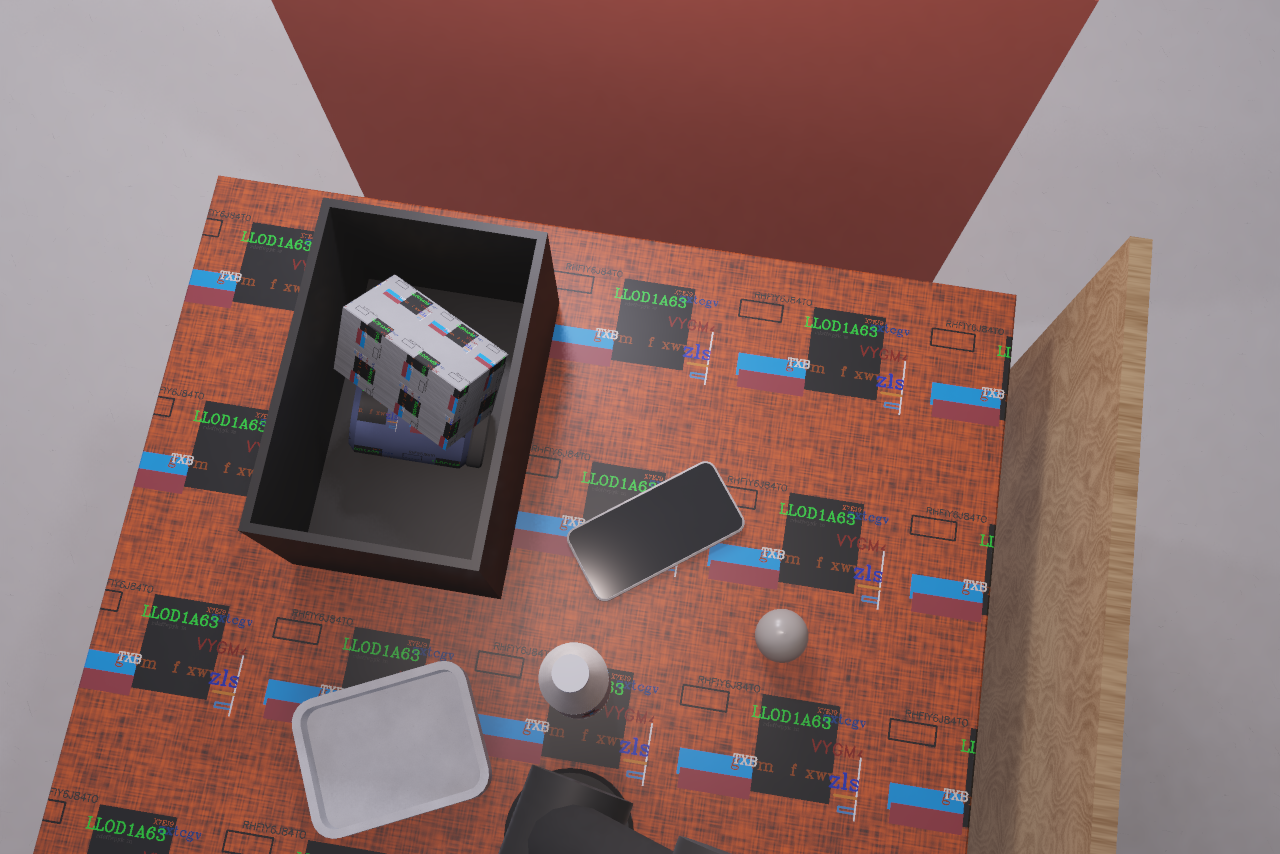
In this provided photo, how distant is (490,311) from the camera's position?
126.6 centimetres

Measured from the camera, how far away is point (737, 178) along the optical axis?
1.635 meters

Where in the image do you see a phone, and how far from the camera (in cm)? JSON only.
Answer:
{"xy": [655, 531], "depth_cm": 120.3}

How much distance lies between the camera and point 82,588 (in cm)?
198.7

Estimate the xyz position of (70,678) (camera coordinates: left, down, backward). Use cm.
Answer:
(87.0, 38.4, -195.1)

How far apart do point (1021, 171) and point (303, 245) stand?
4.440 feet

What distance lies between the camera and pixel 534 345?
1141 millimetres

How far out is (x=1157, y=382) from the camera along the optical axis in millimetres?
2076

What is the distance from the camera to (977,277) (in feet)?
6.971

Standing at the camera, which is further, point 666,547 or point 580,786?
point 666,547

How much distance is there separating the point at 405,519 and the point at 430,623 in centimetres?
10.2

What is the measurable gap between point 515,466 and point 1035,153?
139.9cm

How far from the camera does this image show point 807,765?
115.4 centimetres

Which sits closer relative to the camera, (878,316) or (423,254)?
(423,254)

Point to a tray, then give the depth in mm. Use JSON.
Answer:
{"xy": [391, 749], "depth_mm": 1155}

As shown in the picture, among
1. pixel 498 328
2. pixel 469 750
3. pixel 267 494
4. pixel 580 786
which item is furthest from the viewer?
pixel 498 328

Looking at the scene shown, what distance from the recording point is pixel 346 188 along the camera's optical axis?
7.111ft

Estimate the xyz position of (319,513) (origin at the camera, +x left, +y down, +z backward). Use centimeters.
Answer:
(30.4, 8.2, -121.2)

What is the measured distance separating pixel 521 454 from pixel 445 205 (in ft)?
2.608
